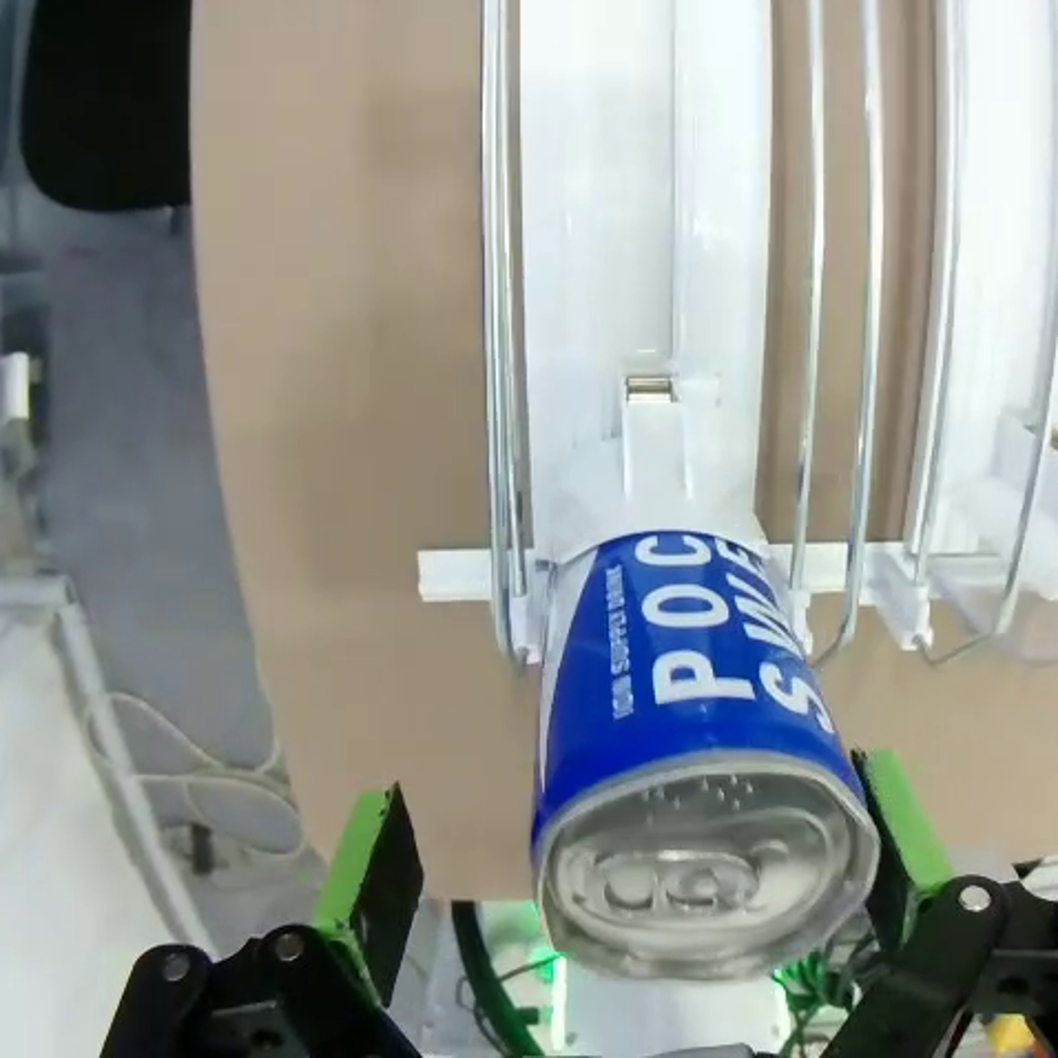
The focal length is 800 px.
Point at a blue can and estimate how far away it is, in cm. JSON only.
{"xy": [693, 729], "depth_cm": 10.6}
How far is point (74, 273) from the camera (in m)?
1.011
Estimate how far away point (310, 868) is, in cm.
153.3
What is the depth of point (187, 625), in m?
1.274
